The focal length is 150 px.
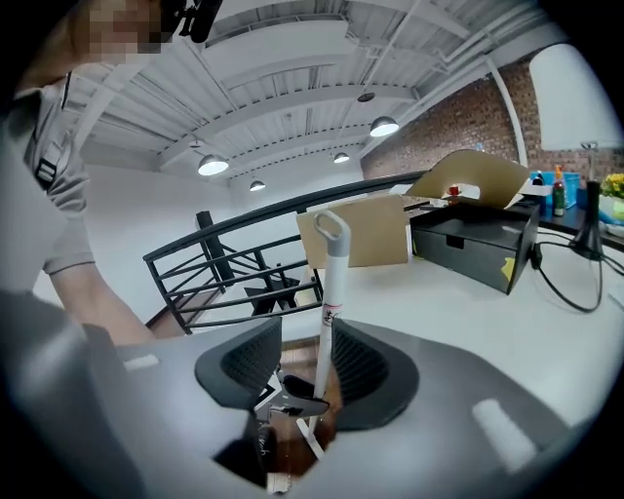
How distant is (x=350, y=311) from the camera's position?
0.20 meters

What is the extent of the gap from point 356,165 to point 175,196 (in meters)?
6.32

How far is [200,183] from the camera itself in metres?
3.55

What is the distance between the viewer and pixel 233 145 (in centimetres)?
310.0

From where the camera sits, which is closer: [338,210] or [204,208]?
[338,210]

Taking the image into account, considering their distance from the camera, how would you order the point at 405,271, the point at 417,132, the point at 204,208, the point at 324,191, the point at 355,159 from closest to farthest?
the point at 405,271 → the point at 324,191 → the point at 417,132 → the point at 204,208 → the point at 355,159

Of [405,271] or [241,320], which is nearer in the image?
[405,271]

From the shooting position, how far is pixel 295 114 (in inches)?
102.52

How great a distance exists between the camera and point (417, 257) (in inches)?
10.27

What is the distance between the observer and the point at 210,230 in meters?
0.86

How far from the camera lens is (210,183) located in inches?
159.78

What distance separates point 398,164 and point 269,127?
11.770 feet

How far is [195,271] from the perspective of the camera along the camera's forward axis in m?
2.88

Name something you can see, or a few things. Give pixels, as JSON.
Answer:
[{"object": "handle", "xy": [331, 292]}]

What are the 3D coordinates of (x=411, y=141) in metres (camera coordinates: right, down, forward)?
(2.525, -2.571, 2.723)

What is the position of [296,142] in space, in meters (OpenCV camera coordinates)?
(-0.344, -3.038, 3.786)

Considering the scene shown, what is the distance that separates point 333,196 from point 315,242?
620 mm

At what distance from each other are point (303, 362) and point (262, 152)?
15.818 feet
